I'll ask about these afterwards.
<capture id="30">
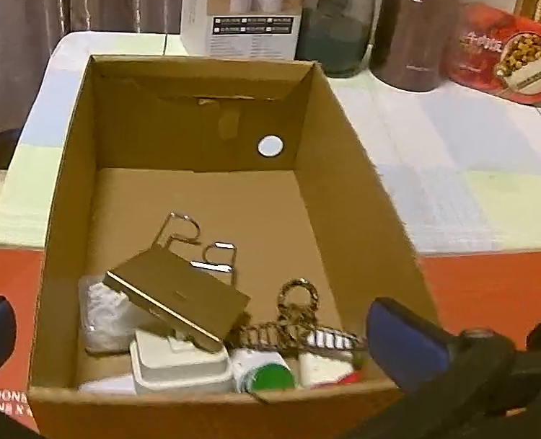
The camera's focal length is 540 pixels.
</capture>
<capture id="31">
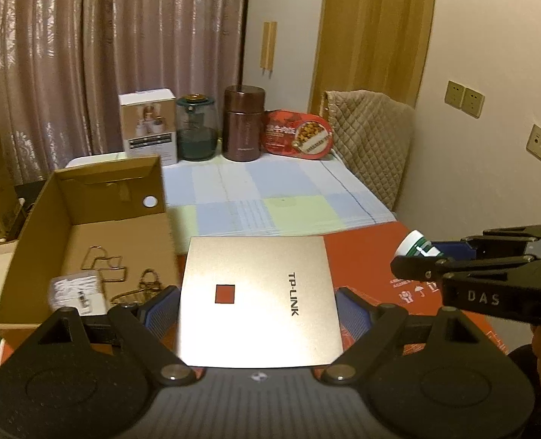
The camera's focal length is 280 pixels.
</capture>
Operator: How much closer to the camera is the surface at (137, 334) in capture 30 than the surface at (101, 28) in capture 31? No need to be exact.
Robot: 0.64m
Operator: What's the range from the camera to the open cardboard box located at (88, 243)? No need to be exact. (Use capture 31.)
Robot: 0.44m
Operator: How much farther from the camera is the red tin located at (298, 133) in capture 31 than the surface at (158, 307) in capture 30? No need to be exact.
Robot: 0.45m
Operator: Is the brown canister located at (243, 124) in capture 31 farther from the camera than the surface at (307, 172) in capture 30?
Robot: yes
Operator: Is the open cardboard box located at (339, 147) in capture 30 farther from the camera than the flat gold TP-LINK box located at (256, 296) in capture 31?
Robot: yes
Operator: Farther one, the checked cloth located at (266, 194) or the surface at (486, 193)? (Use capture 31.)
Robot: the surface at (486, 193)
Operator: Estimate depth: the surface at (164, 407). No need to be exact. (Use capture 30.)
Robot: 0.22m
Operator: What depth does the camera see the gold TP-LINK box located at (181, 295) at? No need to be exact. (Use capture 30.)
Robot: 0.35m
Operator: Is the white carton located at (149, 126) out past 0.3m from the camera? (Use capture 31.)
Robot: yes
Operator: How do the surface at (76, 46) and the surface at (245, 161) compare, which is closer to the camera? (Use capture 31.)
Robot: the surface at (245, 161)
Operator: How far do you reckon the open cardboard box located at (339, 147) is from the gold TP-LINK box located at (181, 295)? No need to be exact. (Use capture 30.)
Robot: 0.18m
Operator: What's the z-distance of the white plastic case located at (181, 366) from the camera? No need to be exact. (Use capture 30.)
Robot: 0.32m
